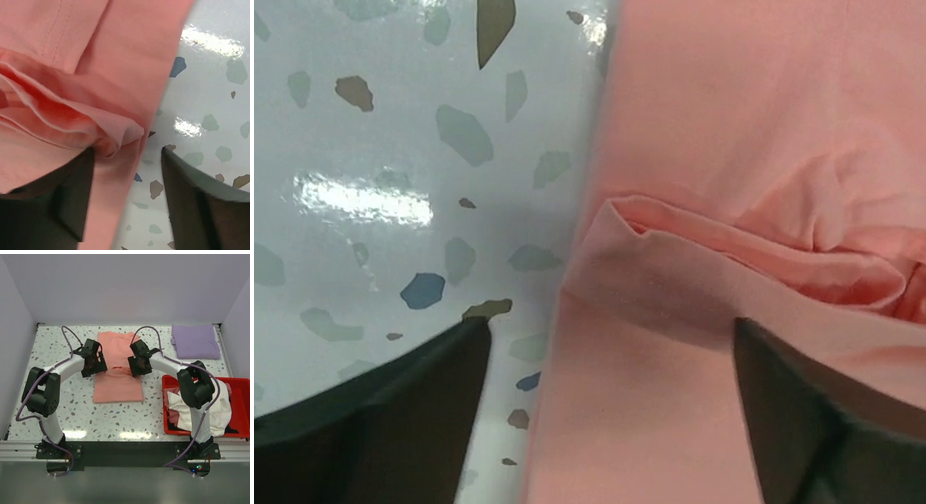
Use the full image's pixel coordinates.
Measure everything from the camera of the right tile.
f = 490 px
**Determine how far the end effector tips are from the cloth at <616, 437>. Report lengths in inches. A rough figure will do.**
Roughly 2 inches.

